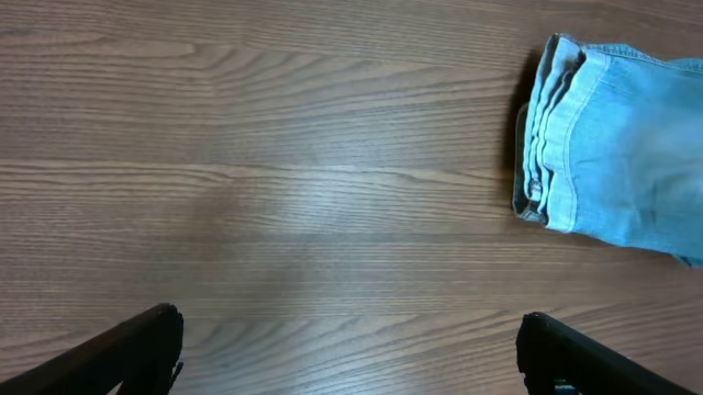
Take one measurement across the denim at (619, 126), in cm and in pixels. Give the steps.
Actual span ≈ 22.6 cm
Edge pixels: (603, 239), (632, 47)
Apparent span = √((632 - 603)² + (239 - 47)²) = 194 px
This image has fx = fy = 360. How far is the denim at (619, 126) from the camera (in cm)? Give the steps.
Depth = focal length × actual span / apparent span = 360 × 22.6 / 194 = 41.9 cm
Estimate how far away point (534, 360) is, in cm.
8.8
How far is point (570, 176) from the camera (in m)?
0.388
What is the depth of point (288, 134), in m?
0.377
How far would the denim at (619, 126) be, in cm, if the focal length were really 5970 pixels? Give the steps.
Depth = focal length × actual span / apparent span = 5970 × 22.6 / 194 = 695.5 cm
